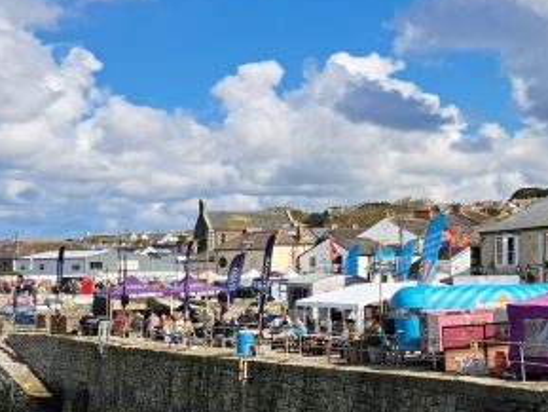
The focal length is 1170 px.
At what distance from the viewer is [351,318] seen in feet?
125

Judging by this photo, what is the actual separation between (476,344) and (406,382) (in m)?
3.39

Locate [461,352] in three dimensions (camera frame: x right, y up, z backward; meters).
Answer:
(4.39, -3.43, -27.11)

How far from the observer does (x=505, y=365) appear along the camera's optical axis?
2475 cm

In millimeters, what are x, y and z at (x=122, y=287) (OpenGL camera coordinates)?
(-6949, -3880, -56731)

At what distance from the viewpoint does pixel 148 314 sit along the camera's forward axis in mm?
57642

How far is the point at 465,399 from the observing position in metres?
22.9

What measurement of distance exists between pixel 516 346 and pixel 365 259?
29.9 meters

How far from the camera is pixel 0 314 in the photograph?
3212 inches

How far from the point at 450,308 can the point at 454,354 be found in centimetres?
214

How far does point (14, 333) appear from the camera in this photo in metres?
53.6

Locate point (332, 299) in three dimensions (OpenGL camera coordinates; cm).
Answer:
(181, -284, -3585)

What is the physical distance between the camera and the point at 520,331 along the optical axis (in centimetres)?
2483

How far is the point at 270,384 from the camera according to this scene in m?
30.4

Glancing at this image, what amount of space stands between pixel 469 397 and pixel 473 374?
6.58 feet

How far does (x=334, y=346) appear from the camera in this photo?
3376 cm

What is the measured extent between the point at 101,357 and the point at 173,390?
6.77 metres
